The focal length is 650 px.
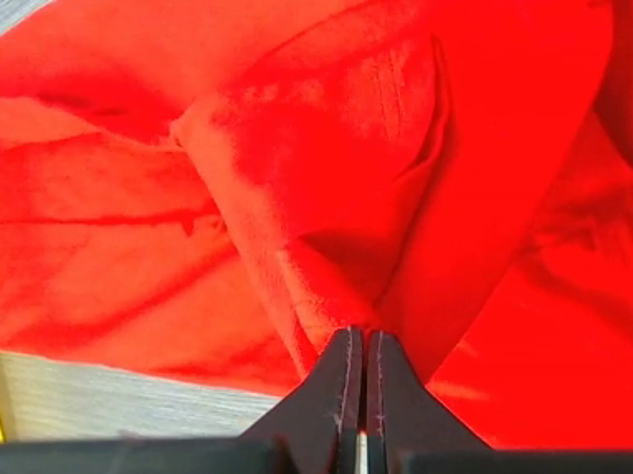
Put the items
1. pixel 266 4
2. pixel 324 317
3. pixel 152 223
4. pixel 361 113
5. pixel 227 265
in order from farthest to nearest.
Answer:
1. pixel 152 223
2. pixel 227 265
3. pixel 266 4
4. pixel 361 113
5. pixel 324 317

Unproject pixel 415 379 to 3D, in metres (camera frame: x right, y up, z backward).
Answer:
(0.016, -0.023, -0.105)

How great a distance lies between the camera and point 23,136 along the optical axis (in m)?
0.467

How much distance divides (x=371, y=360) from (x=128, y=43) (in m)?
0.301

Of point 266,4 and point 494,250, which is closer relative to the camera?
point 494,250

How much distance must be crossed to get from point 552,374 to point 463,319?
0.064 m

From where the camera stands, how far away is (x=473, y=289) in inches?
7.40

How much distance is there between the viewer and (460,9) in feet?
0.709

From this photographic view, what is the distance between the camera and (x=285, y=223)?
0.634 feet

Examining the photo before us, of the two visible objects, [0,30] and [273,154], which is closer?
[273,154]

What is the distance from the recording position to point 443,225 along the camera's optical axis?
19.0 centimetres

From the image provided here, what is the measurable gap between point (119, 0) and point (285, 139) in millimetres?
194

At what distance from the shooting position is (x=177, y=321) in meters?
0.382

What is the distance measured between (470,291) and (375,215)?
1.42 inches

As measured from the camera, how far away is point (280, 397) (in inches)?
13.44

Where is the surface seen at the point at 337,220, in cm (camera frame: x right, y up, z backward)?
(0.6, 0.5, -18.3)

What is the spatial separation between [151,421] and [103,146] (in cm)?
18.4

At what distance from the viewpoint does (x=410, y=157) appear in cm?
19.7

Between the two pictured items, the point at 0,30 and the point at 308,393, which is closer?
the point at 308,393

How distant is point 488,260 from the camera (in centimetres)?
19.1

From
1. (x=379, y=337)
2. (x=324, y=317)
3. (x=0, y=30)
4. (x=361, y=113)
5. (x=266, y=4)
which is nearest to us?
(x=379, y=337)

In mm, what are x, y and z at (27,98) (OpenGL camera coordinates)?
(-180, 87, -427)

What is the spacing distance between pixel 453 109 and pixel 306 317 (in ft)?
0.276
